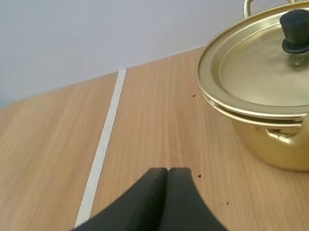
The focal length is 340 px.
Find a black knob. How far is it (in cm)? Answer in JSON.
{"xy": [297, 31], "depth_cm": 24.6}
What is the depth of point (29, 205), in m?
0.315
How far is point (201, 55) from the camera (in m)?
0.297
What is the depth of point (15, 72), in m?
0.484
